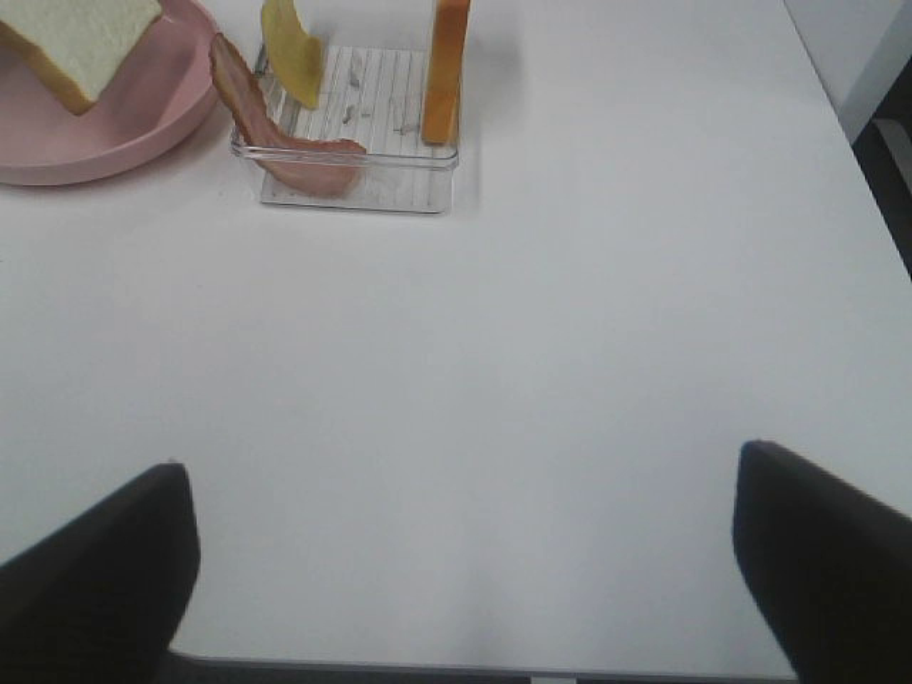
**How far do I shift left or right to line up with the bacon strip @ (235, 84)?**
Roughly 11.9cm to the left for the bacon strip @ (235, 84).

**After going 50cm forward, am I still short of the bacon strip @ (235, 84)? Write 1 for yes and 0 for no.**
0

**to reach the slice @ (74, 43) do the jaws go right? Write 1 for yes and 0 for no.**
0

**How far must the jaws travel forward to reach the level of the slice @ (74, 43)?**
Something like 36.6cm.

